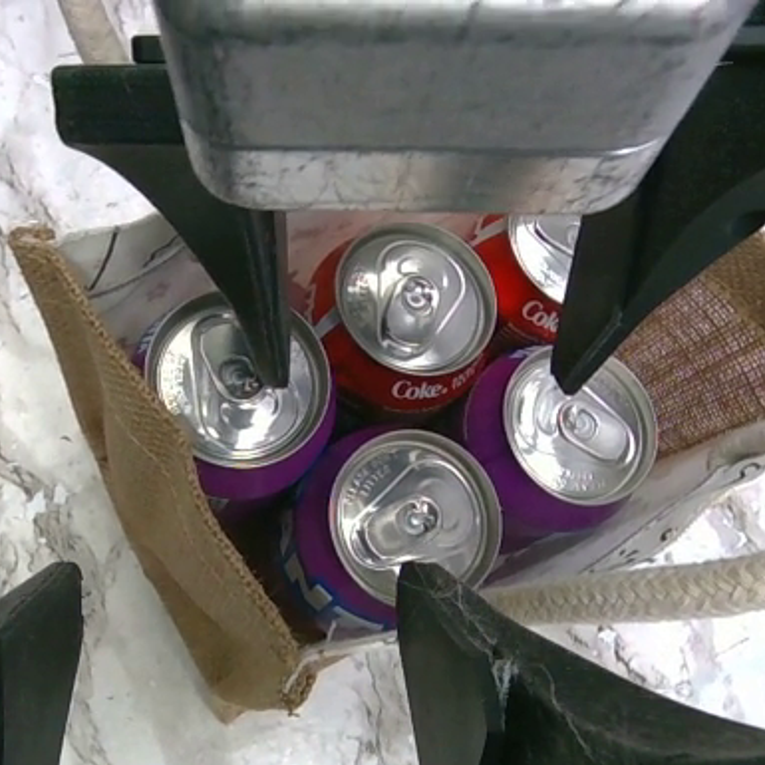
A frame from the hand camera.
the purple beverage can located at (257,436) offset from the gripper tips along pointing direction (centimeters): 7.4
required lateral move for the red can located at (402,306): right
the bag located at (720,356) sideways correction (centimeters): 16.9 right
